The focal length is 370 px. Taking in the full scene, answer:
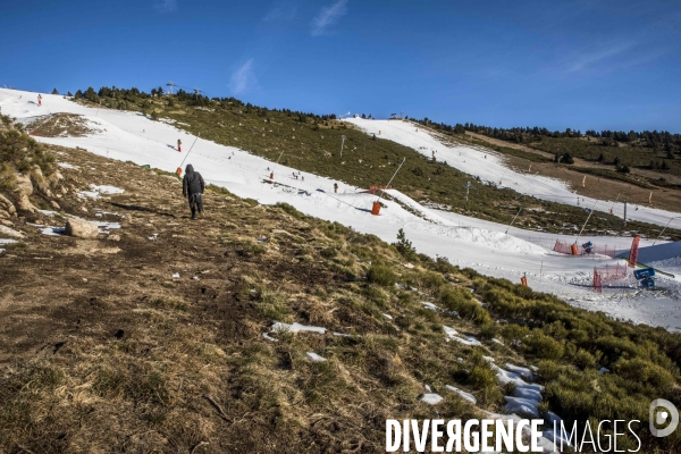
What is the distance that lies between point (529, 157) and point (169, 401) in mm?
85208

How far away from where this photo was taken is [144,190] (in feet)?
51.1

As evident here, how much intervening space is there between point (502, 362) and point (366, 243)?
8661 mm

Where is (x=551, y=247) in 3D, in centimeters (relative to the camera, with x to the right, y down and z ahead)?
(1635, 163, 2873)

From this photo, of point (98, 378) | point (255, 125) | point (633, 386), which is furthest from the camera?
point (255, 125)

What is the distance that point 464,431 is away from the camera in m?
4.14

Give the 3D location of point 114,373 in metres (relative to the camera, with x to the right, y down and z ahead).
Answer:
(-2.31, 1.50, 3.77)

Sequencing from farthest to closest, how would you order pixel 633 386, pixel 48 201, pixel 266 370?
1. pixel 48 201
2. pixel 633 386
3. pixel 266 370

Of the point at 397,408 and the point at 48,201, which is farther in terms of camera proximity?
the point at 48,201

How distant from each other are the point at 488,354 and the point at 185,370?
17.6 ft

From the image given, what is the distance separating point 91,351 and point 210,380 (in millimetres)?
1379

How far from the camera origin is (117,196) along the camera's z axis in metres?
13.3

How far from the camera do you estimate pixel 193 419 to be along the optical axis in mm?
3443

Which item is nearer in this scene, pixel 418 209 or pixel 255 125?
pixel 418 209

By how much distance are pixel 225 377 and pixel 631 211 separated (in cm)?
5759

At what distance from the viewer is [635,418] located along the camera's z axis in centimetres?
505

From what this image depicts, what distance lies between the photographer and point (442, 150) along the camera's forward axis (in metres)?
73.6

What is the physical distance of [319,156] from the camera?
170 ft

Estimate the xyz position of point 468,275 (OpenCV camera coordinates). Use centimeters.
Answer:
(528, 199, 1530)

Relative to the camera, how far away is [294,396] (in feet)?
13.3

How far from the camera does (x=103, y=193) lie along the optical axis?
1323cm

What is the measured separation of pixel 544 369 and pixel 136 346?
21.2 feet

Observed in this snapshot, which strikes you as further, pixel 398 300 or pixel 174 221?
pixel 174 221
